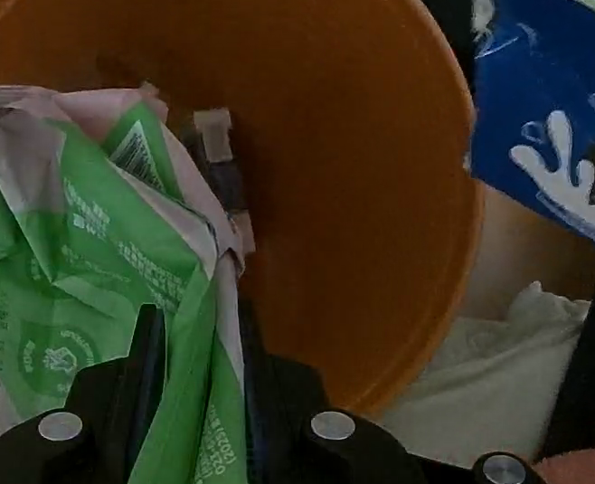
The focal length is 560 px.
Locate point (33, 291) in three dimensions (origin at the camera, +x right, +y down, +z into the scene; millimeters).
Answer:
(-67, 14, 131)

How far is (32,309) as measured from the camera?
5.10 inches

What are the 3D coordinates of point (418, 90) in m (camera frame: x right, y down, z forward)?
(0.061, -0.073, 0.263)

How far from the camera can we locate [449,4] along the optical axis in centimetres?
42.5

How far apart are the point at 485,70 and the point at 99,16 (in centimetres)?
19.7

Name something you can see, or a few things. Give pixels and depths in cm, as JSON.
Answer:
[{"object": "orange bin", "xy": [332, 35], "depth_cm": 28.0}, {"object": "box", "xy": [558, 108], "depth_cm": 10.5}]

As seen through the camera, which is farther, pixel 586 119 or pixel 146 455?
pixel 586 119

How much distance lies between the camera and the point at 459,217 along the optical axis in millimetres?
254

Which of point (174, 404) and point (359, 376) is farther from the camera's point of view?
point (359, 376)

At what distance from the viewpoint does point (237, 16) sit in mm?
284

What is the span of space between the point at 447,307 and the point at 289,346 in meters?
0.104

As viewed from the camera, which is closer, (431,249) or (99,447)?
(99,447)

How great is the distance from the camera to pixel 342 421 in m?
0.084

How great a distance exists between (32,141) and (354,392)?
0.579 ft

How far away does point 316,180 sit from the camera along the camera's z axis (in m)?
0.375

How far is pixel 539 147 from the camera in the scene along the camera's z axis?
0.365ft

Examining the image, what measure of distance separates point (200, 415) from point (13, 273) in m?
0.077

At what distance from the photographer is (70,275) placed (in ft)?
0.430
